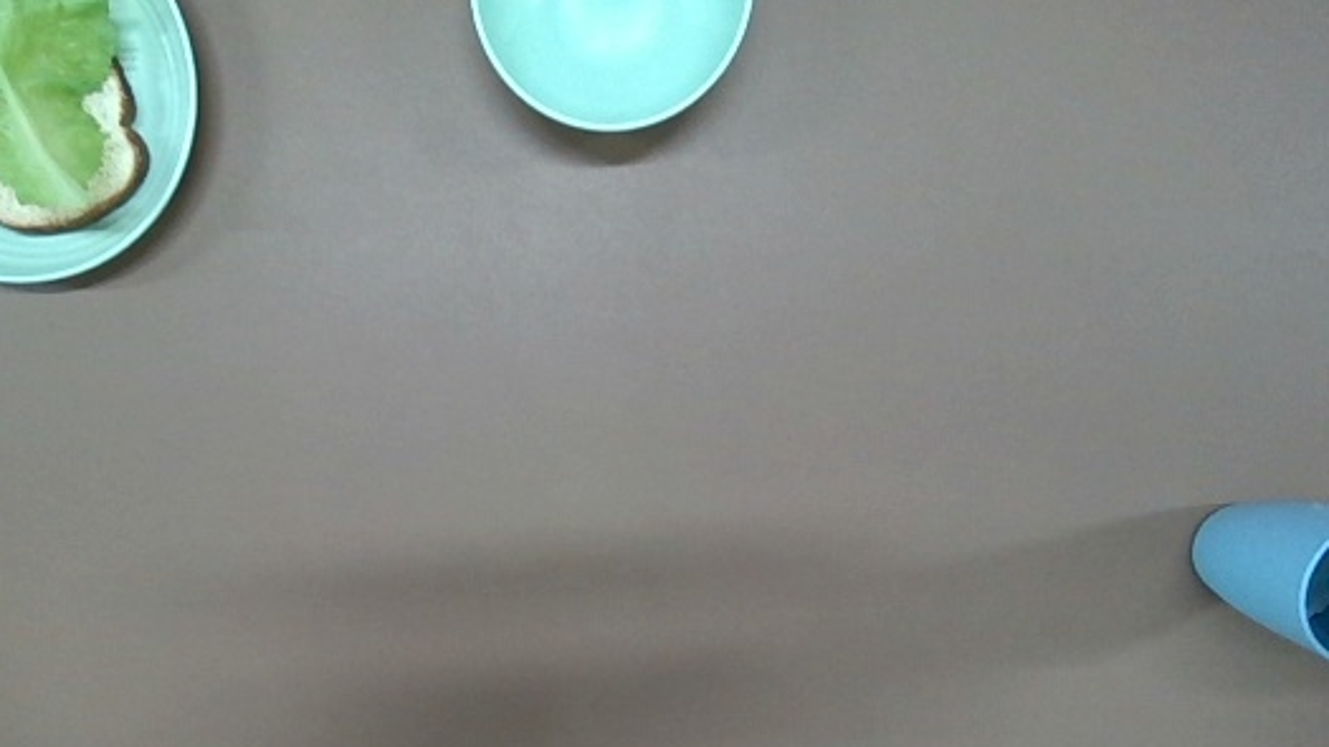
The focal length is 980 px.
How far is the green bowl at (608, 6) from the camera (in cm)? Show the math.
Real size ≈ 13.6 cm
Edges: (474, 17), (748, 17)
Size in the image = 748 - 474 = 274 px
Depth = focal length · real size / size in the image = 980 · 13.6 / 274 = 48.6 cm
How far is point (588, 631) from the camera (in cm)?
58.0
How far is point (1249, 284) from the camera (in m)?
0.543
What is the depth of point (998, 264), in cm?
54.1
